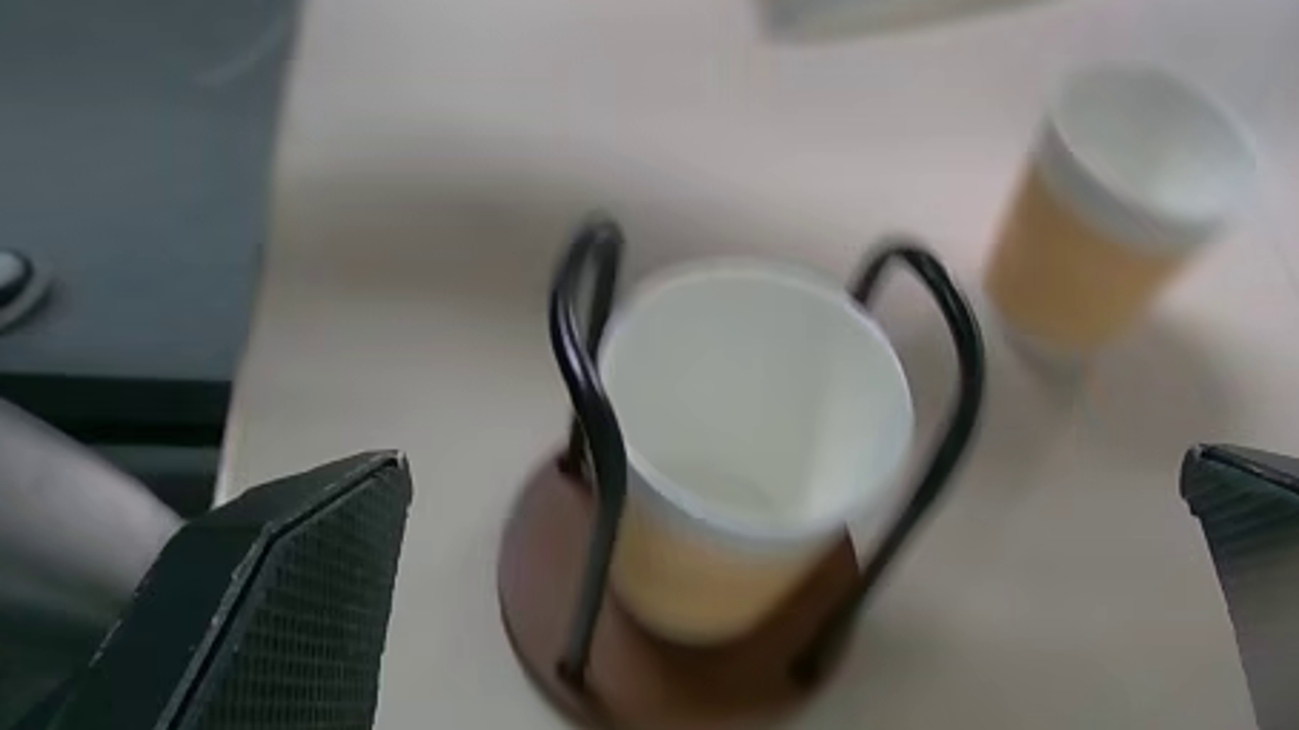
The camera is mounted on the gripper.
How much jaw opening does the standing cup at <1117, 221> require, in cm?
5.9 cm
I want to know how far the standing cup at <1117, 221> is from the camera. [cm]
34.6 cm
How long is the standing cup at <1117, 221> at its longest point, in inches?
4.0 in
